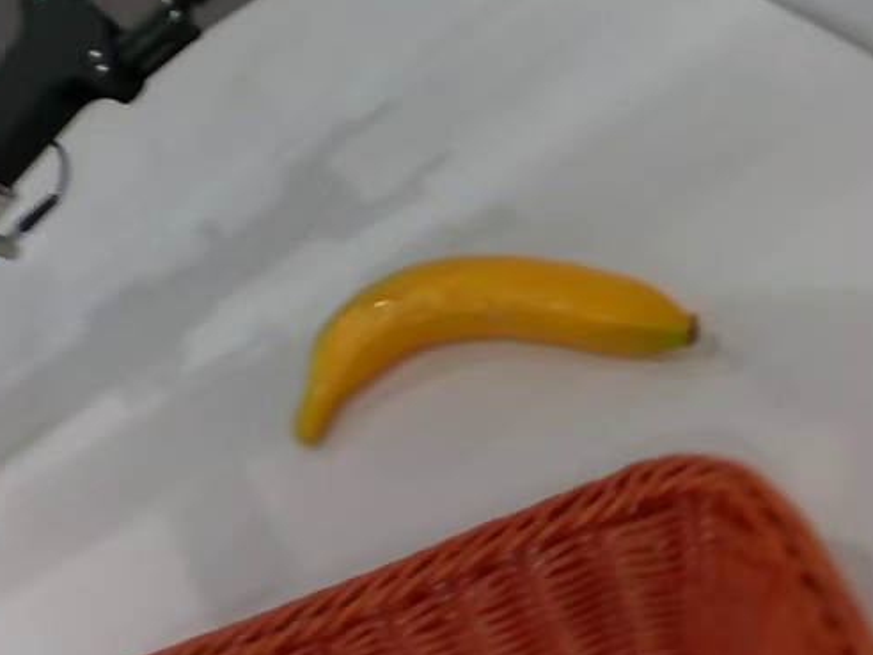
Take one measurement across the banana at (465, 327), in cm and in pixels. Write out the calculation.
True span ≈ 15.9 cm
Edges: (307, 369), (642, 282)
Apparent span = √((642 - 307)² + (369 - 282)²) = 346 px
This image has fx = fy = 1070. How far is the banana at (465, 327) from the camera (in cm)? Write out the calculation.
Depth = focal length · true span / apparent span = 1070 · 15.9 / 346 = 49.2 cm
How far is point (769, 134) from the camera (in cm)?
53.9
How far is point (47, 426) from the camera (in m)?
0.58
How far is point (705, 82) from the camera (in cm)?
57.8
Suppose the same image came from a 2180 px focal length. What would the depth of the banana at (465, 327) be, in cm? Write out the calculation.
Depth = focal length · true span / apparent span = 2180 · 15.9 / 346 = 100.2 cm
